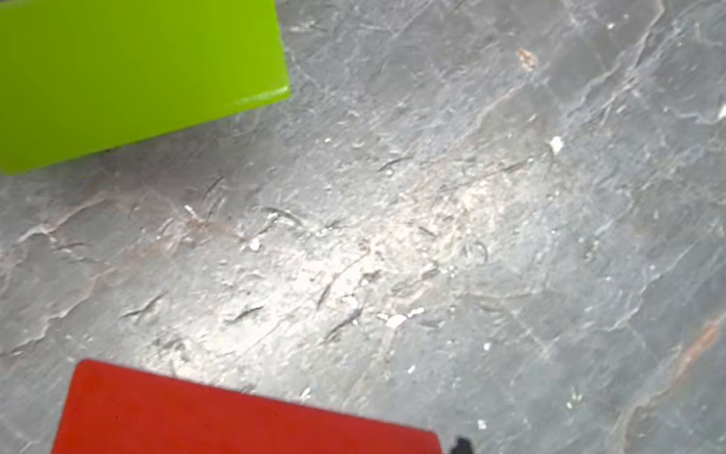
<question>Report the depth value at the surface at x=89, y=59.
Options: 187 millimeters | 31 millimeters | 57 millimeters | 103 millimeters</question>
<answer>103 millimeters</answer>
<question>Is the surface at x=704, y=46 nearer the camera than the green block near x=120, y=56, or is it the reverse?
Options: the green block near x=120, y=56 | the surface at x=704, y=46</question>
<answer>the green block near x=120, y=56</answer>
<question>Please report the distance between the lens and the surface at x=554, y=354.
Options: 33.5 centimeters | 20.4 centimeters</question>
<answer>20.4 centimeters</answer>
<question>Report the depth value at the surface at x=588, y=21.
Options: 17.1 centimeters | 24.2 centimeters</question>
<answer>17.1 centimeters</answer>
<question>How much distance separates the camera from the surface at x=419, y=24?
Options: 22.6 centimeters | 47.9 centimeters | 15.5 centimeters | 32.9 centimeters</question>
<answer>15.5 centimeters</answer>
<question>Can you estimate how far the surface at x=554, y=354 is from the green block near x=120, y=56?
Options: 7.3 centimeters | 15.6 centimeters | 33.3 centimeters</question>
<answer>15.6 centimeters</answer>
